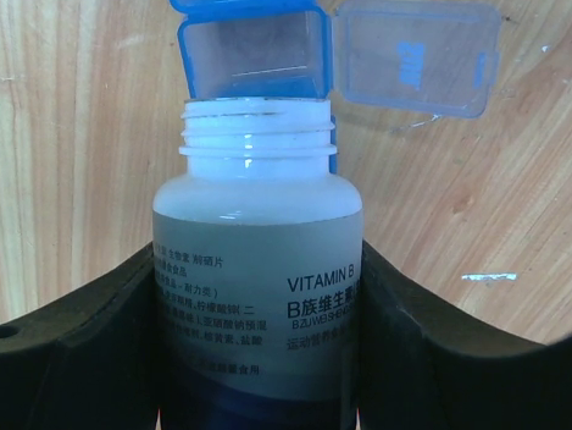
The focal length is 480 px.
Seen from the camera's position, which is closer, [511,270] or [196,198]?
[196,198]

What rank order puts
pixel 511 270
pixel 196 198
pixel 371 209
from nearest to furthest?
pixel 196 198, pixel 371 209, pixel 511 270

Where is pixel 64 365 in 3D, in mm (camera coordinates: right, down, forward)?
(-33, 22, 71)

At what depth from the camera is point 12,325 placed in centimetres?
8.1

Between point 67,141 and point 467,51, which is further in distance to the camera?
point 67,141

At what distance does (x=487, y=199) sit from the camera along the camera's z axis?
188 millimetres

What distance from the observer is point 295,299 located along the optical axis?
0.319ft

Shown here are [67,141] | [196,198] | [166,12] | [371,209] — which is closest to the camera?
[196,198]

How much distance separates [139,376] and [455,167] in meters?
0.130

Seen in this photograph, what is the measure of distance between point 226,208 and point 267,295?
1.9 centimetres

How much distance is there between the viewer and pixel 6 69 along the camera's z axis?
0.459 feet

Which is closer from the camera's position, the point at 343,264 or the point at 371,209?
the point at 343,264

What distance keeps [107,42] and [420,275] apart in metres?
0.155

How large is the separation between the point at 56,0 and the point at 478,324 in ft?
0.440

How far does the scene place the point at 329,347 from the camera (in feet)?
0.338

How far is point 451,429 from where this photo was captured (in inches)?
2.41

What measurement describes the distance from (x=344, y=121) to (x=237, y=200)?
0.078 m

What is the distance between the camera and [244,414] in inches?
3.93

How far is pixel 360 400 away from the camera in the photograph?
0.124 meters

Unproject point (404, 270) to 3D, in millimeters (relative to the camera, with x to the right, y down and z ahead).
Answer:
(51, 24, 208)

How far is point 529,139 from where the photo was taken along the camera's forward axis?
0.172 metres

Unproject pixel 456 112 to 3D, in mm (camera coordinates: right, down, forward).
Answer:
(43, -26, 118)

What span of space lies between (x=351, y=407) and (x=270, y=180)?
5.7cm
